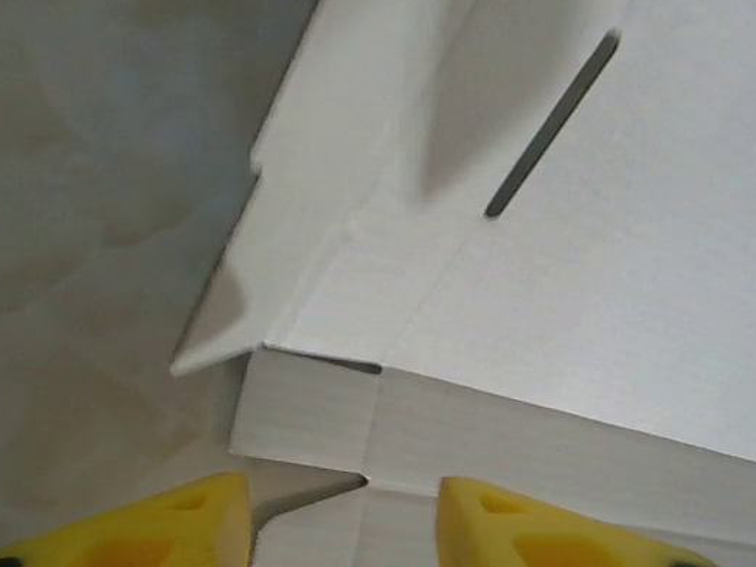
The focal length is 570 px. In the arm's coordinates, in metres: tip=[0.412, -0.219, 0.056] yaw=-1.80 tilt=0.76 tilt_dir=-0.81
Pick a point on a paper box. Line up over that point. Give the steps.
Paper box: pixel (609, 235)
Going straight down, the gripper lands at: (264, 473)
Offset right in the image ≈ 0.074 m
Offset up in the image ≈ 0.056 m
Image right, in the arm's axes = (cos(yaw), sin(yaw)) = (cos(-1.80), sin(-1.80)) = (-0.227, -0.974)
Image up, in the arm's axes = (-sin(yaw), cos(yaw)) = (0.974, -0.227)
Move = offset right · image right + offset up · image up = 0.074 · (-0.227, -0.974) + 0.056 · (0.974, -0.227) = (0.038, -0.085) m
Goal = tip + move = (0.412, -0.219) + (0.038, -0.085) = (0.450, -0.304) m
Length of the move = √(0.038² + (-0.085)²) = 0.093 m
Lined up already (within 0.02 m)? 0.093 ≥ 0.02, so no
